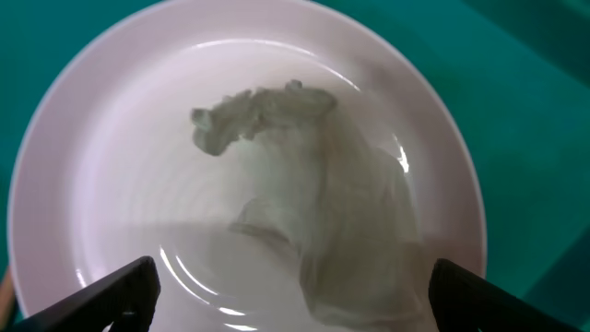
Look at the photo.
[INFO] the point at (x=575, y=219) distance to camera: 0.11 meters
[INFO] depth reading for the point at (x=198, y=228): 0.13 meters
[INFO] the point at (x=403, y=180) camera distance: 0.12 meters
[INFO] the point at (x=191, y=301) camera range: 0.13 meters
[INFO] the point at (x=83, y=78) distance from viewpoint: 0.13 meters
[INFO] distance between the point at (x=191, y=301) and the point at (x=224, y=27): 0.12 meters
